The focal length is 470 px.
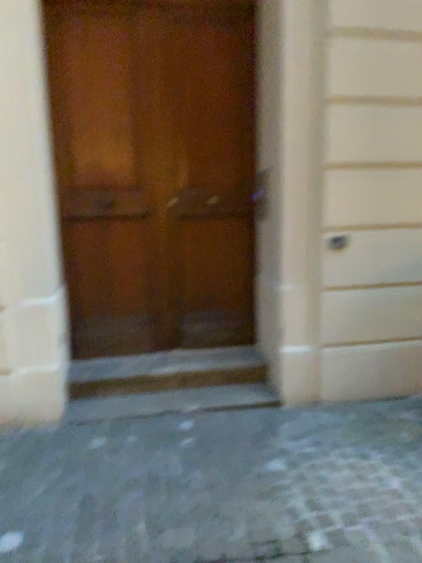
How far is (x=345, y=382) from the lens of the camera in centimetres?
311

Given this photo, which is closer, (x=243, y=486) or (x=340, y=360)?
(x=243, y=486)

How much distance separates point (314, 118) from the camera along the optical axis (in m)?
2.85

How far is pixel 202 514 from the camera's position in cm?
200

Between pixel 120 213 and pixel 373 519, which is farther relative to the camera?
pixel 120 213

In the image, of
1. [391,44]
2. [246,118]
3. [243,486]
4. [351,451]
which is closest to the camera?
[243,486]

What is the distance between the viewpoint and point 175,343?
3473 mm

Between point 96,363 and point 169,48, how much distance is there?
2.16 meters

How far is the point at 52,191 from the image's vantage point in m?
2.72

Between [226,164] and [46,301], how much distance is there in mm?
1556

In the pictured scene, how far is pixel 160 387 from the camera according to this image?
125 inches

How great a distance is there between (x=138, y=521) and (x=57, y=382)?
1.11 metres

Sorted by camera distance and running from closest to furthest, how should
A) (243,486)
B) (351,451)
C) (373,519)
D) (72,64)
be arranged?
(373,519)
(243,486)
(351,451)
(72,64)

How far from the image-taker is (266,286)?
3281 mm

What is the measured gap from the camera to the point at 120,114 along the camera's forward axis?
3.17m

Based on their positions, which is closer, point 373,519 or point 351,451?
point 373,519

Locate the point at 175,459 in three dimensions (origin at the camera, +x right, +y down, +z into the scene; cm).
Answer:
(-17, 94, 240)

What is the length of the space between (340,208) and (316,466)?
4.95 feet

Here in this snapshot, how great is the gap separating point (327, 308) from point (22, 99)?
2.17 metres

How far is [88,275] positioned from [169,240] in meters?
0.62

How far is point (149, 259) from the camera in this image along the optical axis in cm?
335

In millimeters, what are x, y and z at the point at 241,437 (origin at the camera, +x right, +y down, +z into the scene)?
(177, 907, 2631)

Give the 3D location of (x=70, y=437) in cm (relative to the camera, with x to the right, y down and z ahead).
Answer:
(-78, 90, 262)
